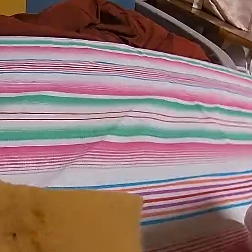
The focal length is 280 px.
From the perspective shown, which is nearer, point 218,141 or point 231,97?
point 218,141

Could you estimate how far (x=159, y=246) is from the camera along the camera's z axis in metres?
0.15

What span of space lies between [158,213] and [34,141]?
93 mm

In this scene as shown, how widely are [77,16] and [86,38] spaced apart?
124mm

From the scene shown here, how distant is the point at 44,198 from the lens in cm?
9.7

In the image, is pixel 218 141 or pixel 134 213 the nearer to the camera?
pixel 134 213

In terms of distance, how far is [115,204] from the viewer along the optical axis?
0.346 feet

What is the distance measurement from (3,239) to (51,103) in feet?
0.51

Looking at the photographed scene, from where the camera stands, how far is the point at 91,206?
0.10m

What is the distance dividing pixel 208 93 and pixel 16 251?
33.6 centimetres

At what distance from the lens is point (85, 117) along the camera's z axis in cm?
22.4

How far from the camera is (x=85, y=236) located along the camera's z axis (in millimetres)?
94

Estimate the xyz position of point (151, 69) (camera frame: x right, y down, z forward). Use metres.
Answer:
(0.037, -0.074, 0.365)

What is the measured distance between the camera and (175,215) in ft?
0.56

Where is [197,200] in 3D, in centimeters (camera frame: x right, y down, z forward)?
(5.2, 4.9, 19.0)

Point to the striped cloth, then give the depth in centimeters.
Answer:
(44, 127), 19.6 centimeters

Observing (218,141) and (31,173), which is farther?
(218,141)

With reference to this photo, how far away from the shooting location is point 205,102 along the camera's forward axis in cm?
33.9
